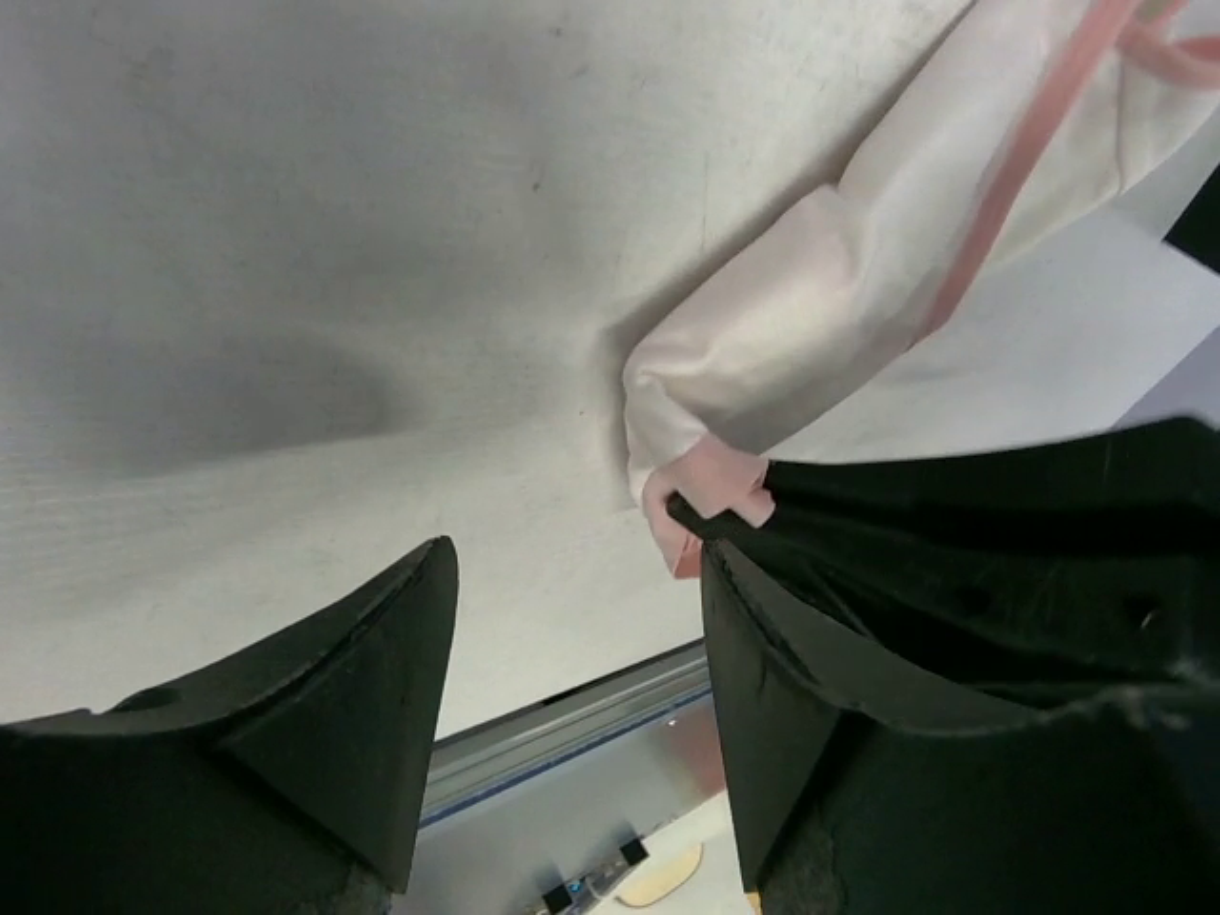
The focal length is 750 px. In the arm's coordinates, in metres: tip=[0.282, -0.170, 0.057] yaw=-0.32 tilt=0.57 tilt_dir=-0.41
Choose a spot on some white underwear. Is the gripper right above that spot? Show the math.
White underwear: pixel (858, 248)
Going straight down, the gripper lands at: (479, 404)
Offset right in the image ≈ 0.096 m
Offset up in the image ≈ 0.016 m
Image right, in the arm's axes = (cos(yaw), sin(yaw)) = (cos(-0.32), sin(-0.32)) = (0.949, -0.315)
Image up, in the arm's axes = (-sin(yaw), cos(yaw)) = (0.315, 0.949)
Move = offset right × image right + offset up × image up = 0.096 × (0.949, -0.315) + 0.016 × (0.315, 0.949) = (0.096, -0.015) m
New position = tip + move = (0.282, -0.170) + (0.096, -0.015) = (0.378, -0.185) m
Distance to move = √(0.096² + (-0.015)²) = 0.097 m
Lined up (within 0.02 m)? 0.097 ≥ 0.02, so no
